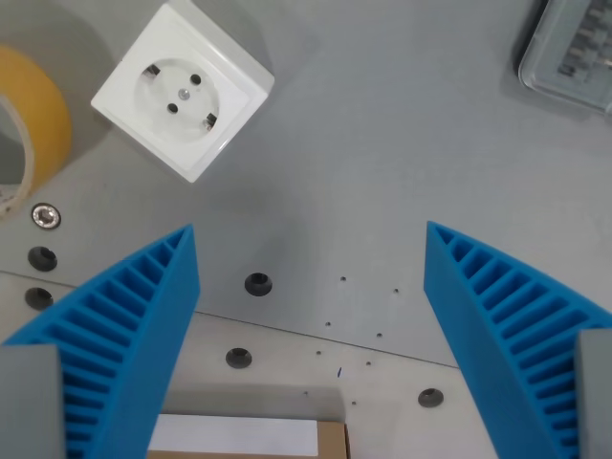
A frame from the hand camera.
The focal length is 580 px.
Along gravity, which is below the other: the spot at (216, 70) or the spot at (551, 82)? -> spot at (551, 82)
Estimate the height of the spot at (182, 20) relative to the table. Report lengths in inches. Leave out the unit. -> 1.8
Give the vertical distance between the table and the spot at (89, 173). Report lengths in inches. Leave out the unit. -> 0.0
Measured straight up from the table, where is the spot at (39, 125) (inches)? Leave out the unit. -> 1.5
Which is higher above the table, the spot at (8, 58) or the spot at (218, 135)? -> spot at (218, 135)
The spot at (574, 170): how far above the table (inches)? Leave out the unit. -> 0.0
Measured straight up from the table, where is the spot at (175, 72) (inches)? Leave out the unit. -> 1.3
